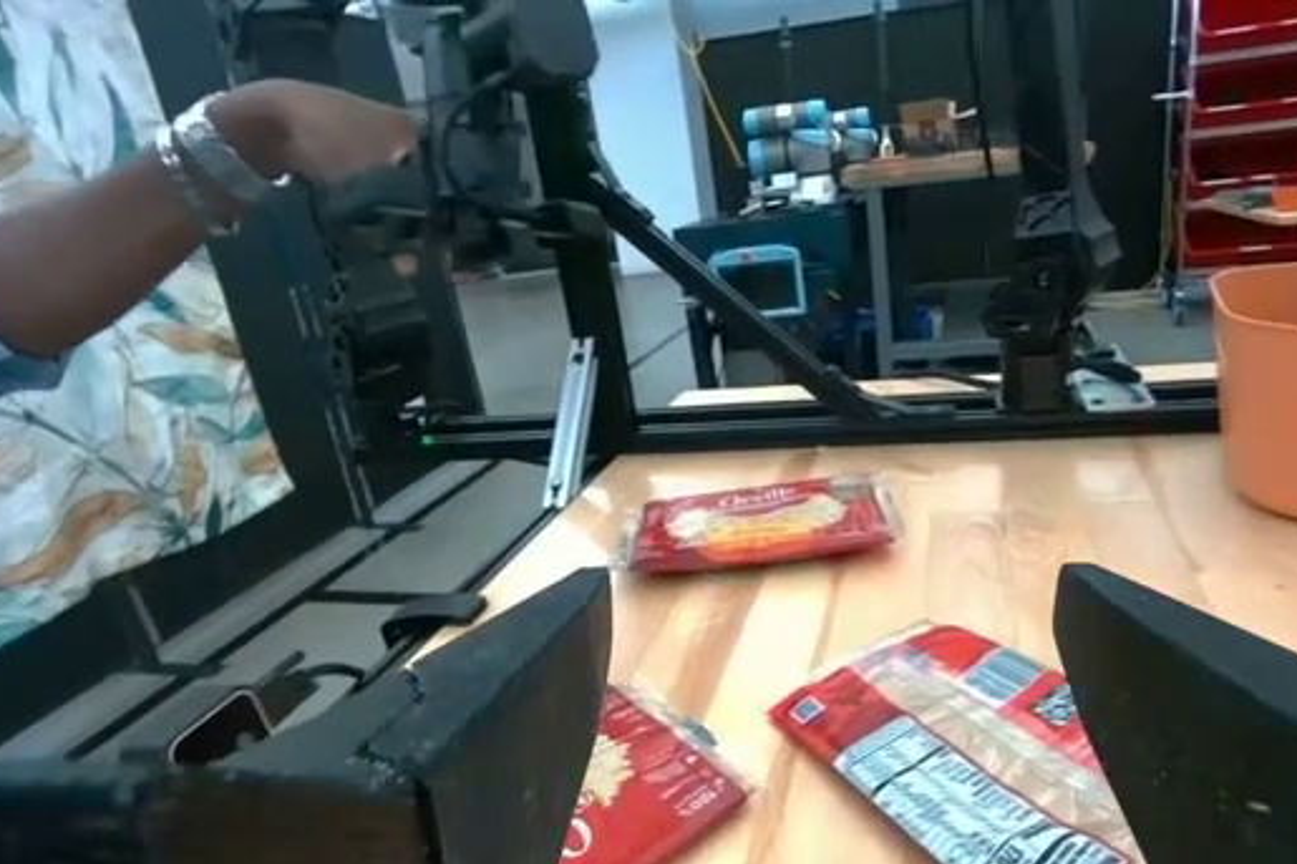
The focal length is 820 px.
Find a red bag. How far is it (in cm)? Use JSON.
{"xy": [817, 517], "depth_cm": 50.9}
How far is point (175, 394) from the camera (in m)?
2.164
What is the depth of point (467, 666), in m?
0.074
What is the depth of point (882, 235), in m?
2.612
